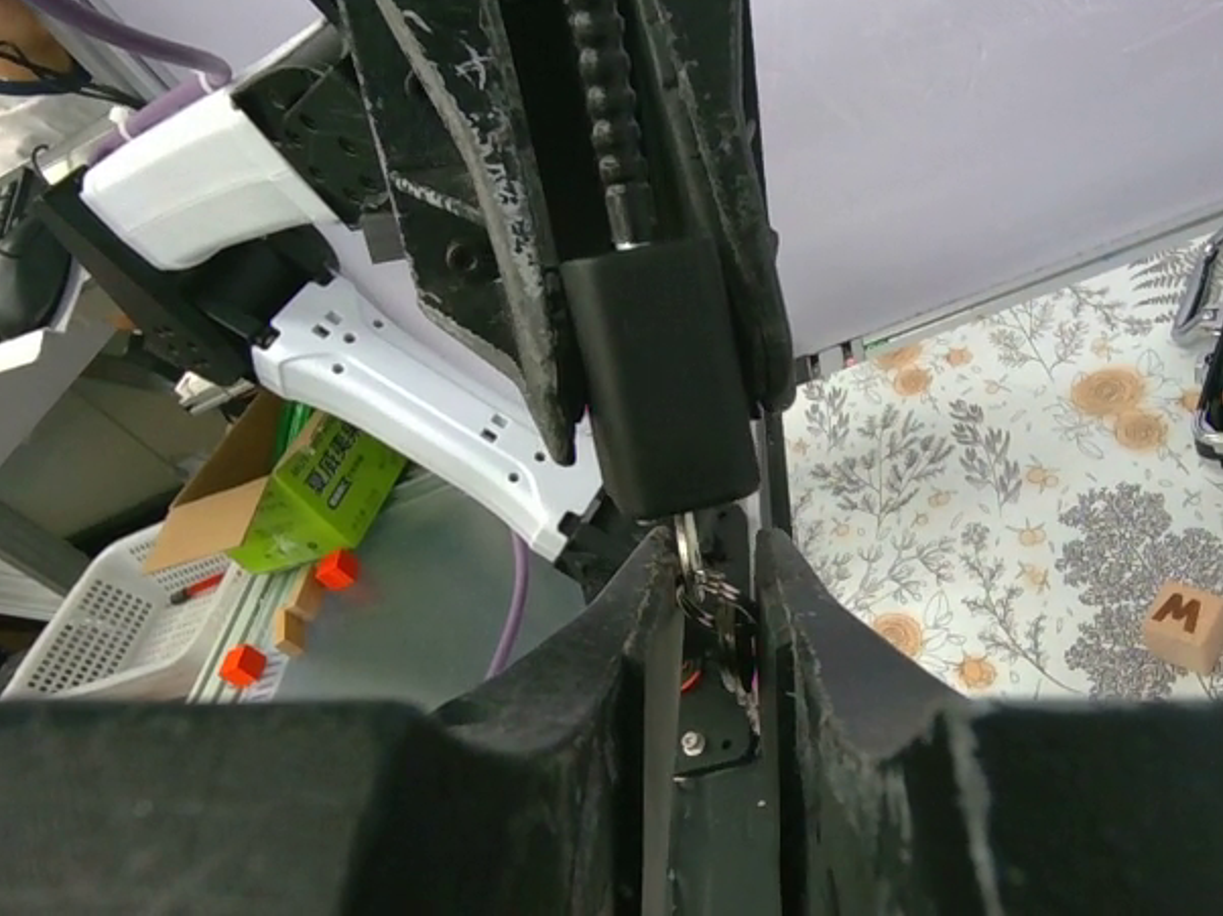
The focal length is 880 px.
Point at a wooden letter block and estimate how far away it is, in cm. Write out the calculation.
Position in the image: (1191, 620)
Endpoints: (1174, 662), (1200, 591)
Size in the image = sqrt((1200 - 1174)**2 + (662 - 591)**2) = 76 px
Physical size ~ 3.6 cm
Depth = focal length * physical size / size in the image = 880 * 3.6 / 76 = 41.7 cm
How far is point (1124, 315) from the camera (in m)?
0.611
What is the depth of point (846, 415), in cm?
67.0
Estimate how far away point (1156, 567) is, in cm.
47.7
